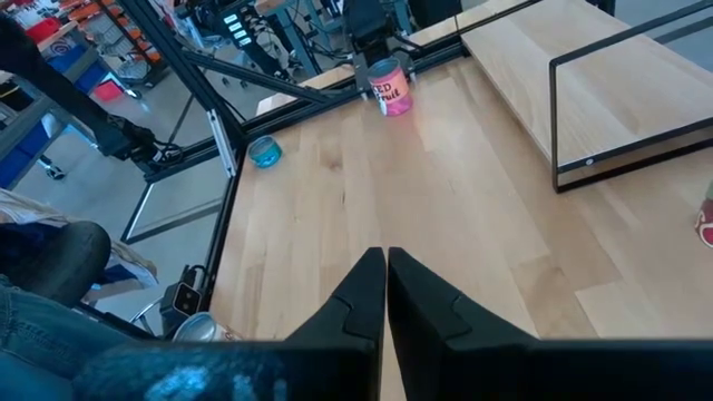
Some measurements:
Operator: Test item: indicate whether the red-labelled can at (704, 222) is located left or right of the gripper.
Robot: Right
Operator: distance camera the red-labelled can at (704, 222)
Use cm.
Robot: 33.4 centimeters
